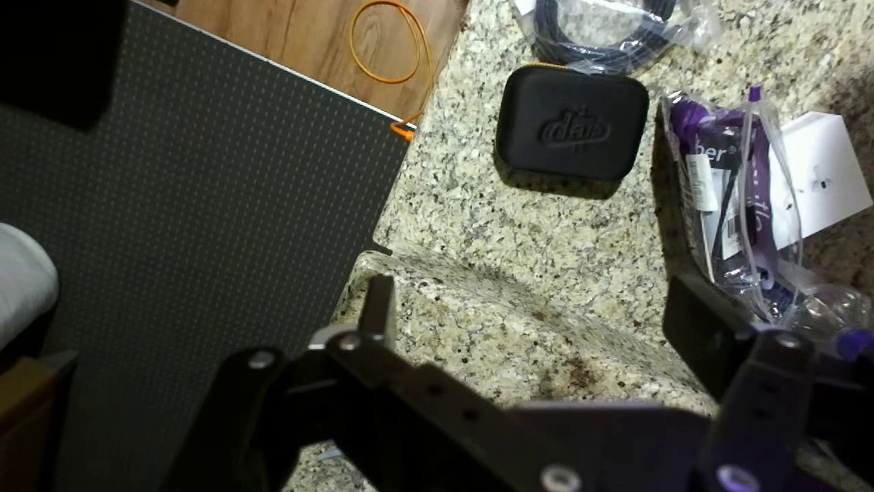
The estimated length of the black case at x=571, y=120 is 0.133 meters.
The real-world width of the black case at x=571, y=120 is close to 0.094 meters.
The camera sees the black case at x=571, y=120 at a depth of 0.464 meters.
